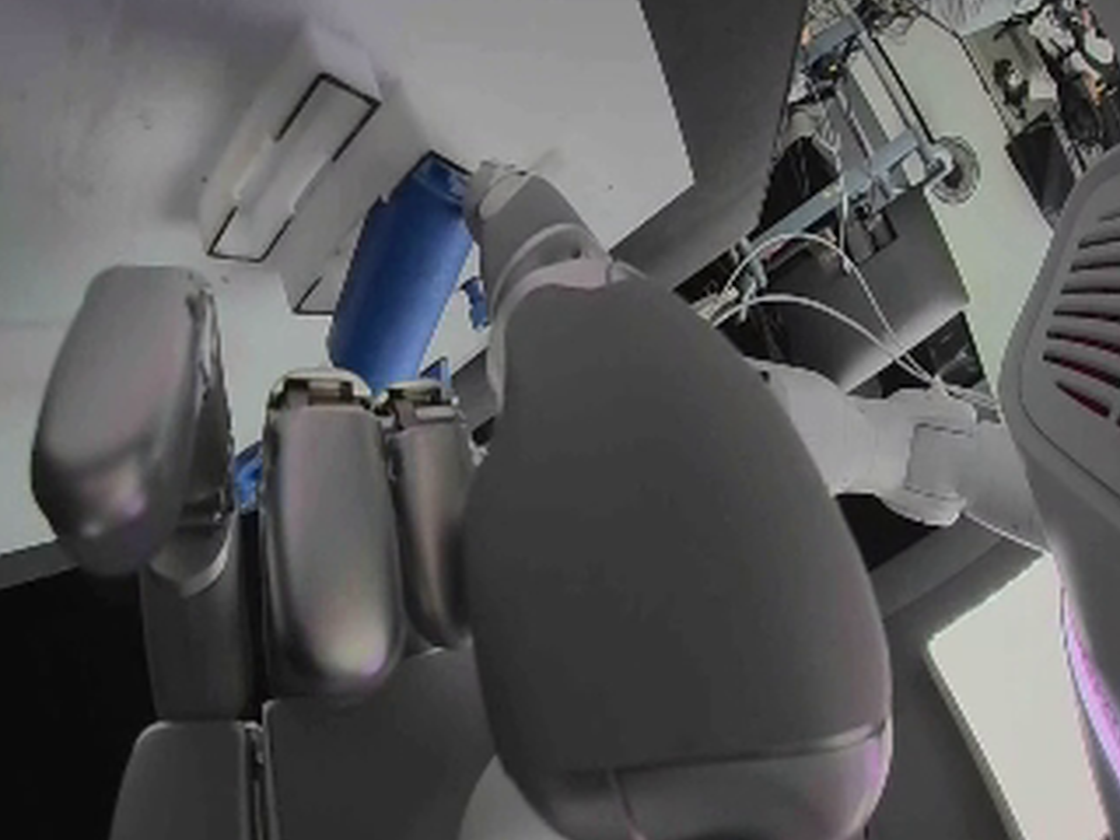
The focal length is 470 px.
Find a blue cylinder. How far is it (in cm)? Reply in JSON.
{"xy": [404, 271], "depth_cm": 12.8}
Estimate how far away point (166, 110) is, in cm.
8.4
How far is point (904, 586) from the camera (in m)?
1.943
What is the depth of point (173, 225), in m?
0.112
